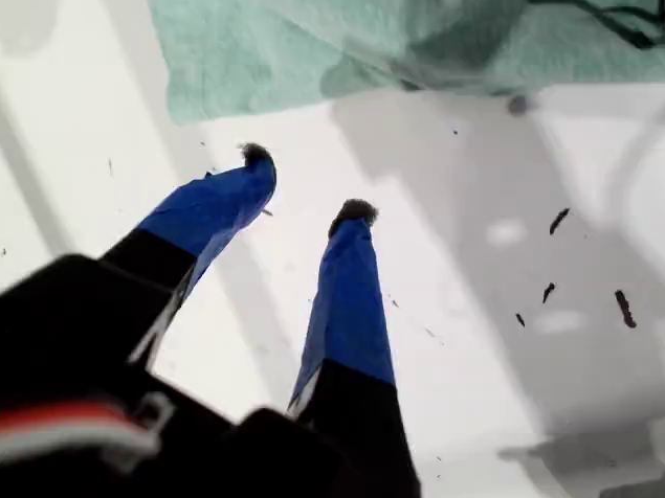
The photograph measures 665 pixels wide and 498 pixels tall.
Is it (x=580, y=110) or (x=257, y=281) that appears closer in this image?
(x=580, y=110)

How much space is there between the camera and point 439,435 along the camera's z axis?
0.242 m

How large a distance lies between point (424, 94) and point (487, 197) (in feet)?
0.134

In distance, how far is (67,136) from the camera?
0.888 feet

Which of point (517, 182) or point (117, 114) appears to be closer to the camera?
point (517, 182)

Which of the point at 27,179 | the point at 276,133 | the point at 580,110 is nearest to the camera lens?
the point at 580,110

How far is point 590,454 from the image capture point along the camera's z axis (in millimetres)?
207

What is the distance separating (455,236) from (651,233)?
0.061 meters

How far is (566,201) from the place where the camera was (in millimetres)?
165

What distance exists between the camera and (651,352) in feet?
0.574

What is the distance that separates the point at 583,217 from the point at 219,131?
146 mm

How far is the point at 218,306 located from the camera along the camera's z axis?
277 millimetres

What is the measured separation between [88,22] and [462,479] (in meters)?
0.271

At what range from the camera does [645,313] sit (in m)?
0.170

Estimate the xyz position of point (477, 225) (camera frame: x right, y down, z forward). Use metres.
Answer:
(0.051, -0.008, 0.184)

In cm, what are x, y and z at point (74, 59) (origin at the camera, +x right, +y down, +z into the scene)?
(-12.0, -8.9, 24.2)

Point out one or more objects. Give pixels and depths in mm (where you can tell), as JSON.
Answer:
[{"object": "tshirt", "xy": [342, 45]}, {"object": "white table", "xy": [468, 313], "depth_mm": 203}]

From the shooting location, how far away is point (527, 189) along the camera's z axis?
16.9cm
